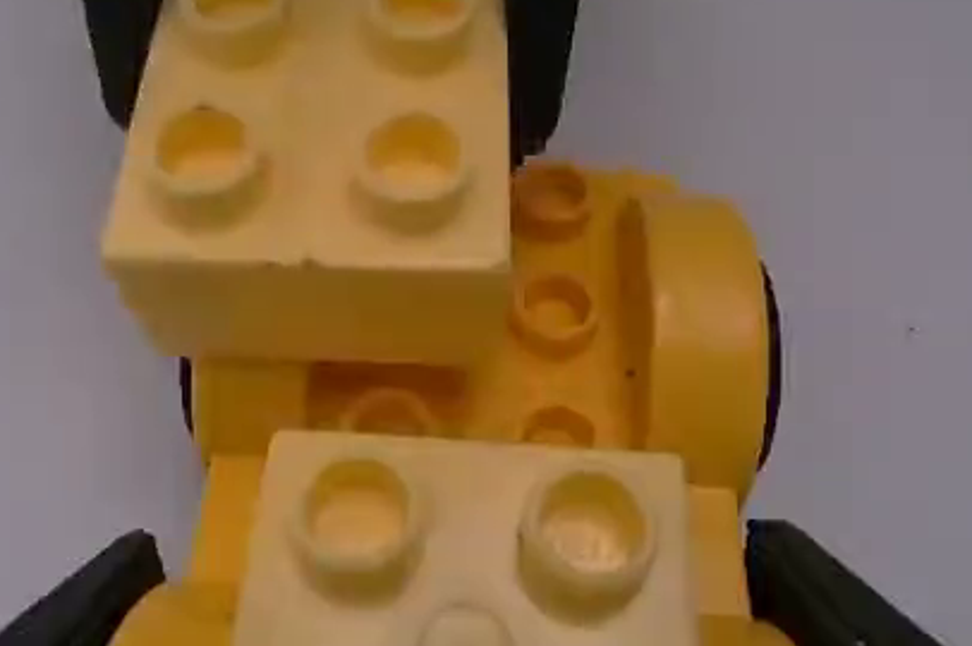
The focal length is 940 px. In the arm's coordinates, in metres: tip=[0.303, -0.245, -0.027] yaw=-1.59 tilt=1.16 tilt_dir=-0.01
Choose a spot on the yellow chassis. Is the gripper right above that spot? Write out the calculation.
Yellow chassis: pixel (597, 352)
Spot straight below the gripper: (456, 580)
Offset right in the image: about 0.016 m
Offset up in the image: about 0.018 m
Image right, in the arm's axes = (cos(yaw), sin(yaw)) = (cos(-1.59), sin(-1.59)) = (-0.019, -1.000)
Image up, in the arm's axes = (-sin(yaw), cos(yaw)) = (1.000, -0.019)
Move = offset right * image right + offset up * image up = 0.016 * (-0.019, -1.000) + 0.018 * (1.000, -0.019) = (0.018, -0.016) m
New position = tip + move = (0.303, -0.245) + (0.018, -0.016) = (0.321, -0.261) m
Length of the move = sqrt(0.018^2 + (-0.016)^2) = 0.024 m
Lined up (within 0.02 m)? 0.024 >= 0.02, so no
